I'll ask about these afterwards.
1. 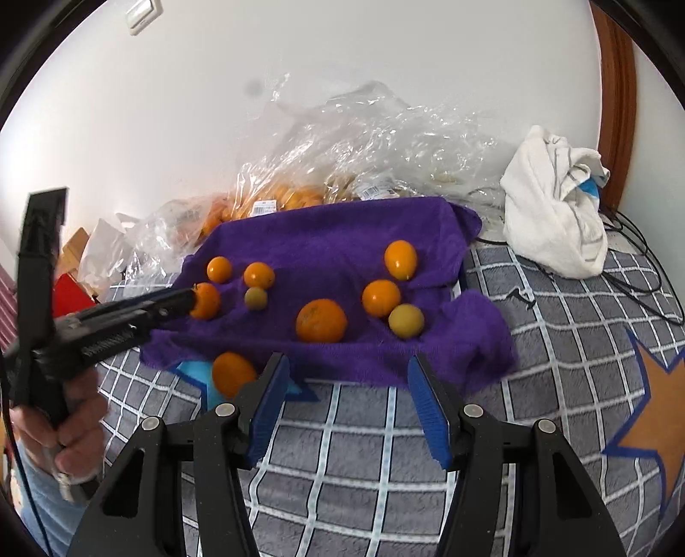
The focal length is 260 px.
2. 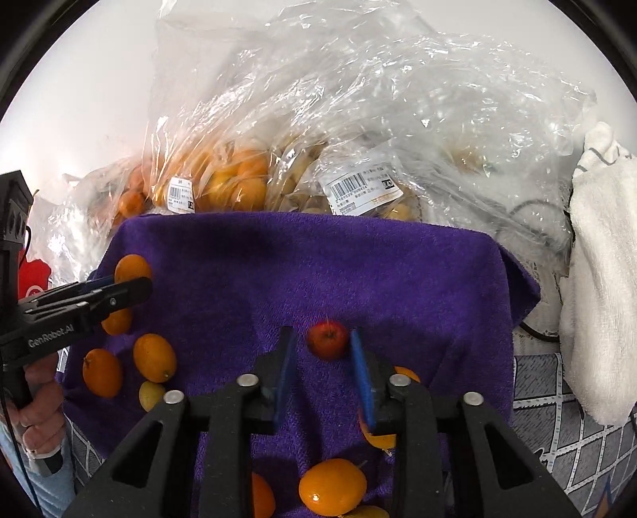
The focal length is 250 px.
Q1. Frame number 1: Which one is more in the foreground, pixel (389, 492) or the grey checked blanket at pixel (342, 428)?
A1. pixel (389, 492)

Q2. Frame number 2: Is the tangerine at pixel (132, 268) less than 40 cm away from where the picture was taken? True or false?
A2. True

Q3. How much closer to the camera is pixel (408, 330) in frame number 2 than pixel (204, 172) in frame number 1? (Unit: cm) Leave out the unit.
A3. 31.1

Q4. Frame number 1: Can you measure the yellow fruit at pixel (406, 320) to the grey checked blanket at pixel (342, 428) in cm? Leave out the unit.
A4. 9.2

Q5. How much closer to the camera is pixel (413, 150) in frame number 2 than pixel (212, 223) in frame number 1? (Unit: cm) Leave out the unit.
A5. 26.5

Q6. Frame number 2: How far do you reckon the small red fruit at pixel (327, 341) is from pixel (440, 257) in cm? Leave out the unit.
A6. 7.7

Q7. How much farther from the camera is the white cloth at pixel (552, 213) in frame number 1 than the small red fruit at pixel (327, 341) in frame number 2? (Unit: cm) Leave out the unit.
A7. 6.4

